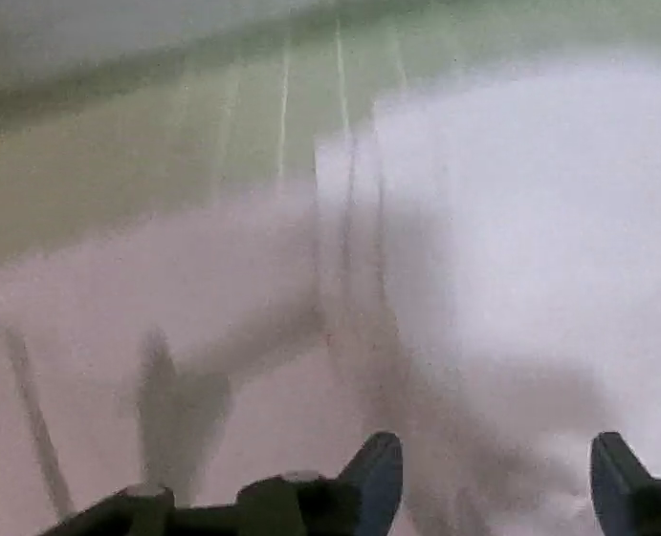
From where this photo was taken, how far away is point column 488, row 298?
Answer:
10.4in
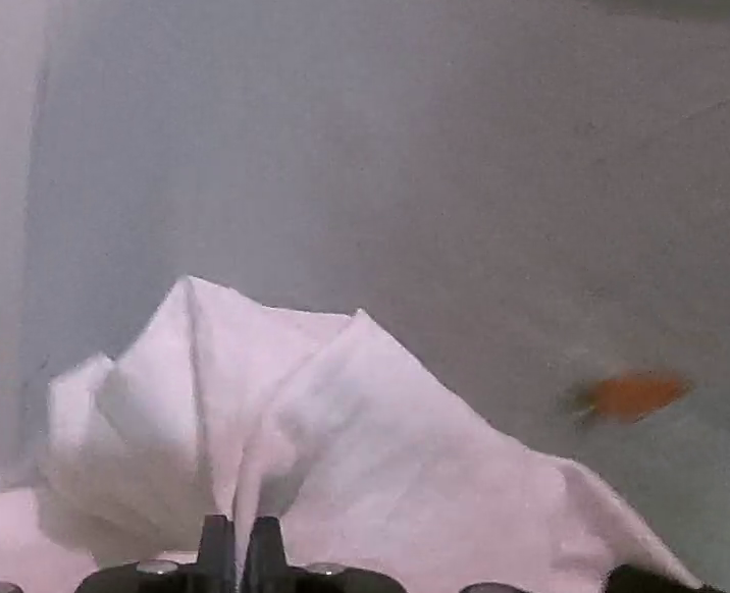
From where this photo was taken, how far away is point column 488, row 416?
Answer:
15.1in
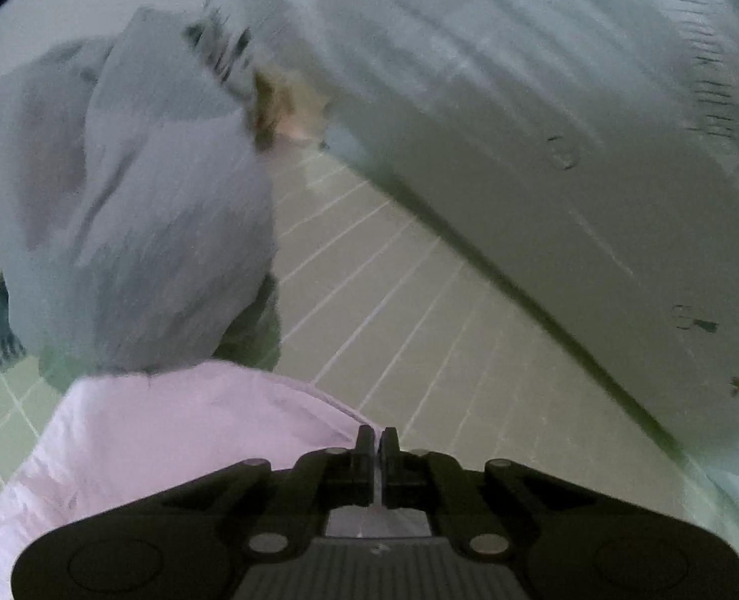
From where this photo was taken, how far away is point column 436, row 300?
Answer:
13.7in
